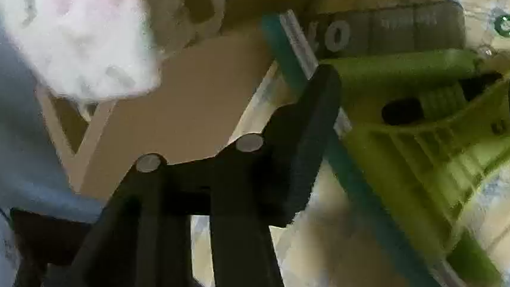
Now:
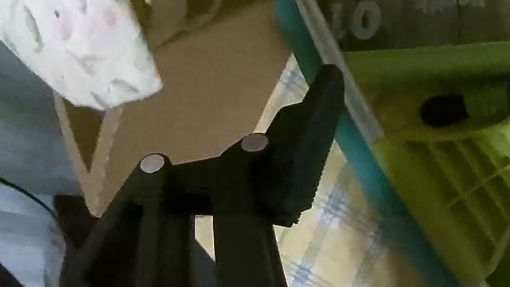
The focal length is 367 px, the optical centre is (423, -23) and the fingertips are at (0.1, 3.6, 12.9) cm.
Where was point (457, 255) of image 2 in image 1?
[420, 237]
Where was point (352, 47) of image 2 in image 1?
[327, 57]
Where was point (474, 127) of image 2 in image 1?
[429, 123]
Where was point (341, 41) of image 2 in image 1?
[317, 53]
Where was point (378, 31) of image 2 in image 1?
[347, 45]
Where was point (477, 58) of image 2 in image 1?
[432, 64]
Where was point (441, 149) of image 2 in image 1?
[402, 140]
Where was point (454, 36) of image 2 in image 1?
[411, 48]
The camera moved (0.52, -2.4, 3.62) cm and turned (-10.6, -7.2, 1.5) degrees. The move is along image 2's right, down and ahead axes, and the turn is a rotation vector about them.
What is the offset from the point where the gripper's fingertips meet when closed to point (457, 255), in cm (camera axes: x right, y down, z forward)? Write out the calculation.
In image 1: (420, 237)
Lens distortion: too large to triangulate
Depth by eye ~ 11.4 cm
Right of the camera ~ 1.4 cm
Down from the camera ~ 11.0 cm
Offset = (right, down, depth) - fingertips = (1.4, 11.0, 11.4) - (0.1, 3.6, 12.9) = (1.3, 7.4, -1.5) cm
Would the fingertips close on that exact spot? no
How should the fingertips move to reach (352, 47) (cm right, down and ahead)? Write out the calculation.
In image 1: (327, 57)
Lens distortion: small
Corrected for the turn = (327, 57) rotated by (10.6, 7.2, -1.5) degrees = (378, -11)
Disparity in y = -11 - 47 = -58 px
Pixels from centre = -11 - (-23) = 12 px
Depth = (focal length * move down - pixels from centre * move ahead) / disparity = (367 * (-2.4) - 12 * 3.62) / (-58) = (-880.8 - 43.44) / (-58) = -924.24 / (-58) = 15.9 cm
Right of the camera = (x - centre x) * depth / focal length = (352 - 423) * 15.9 / 367 = -3.1 cm
Down from the camera = (y - centre y) * depth / focal length = (47 - (-23)) * 15.9 / 367 = 3.0 cm
Offset = (right, down, depth) - fingertips = (-3.1, 3.0, 15.9) - (0.1, 3.6, 12.9) = (-3.2, -0.6, 3.0) cm
Would the fingertips close on that exact spot? no
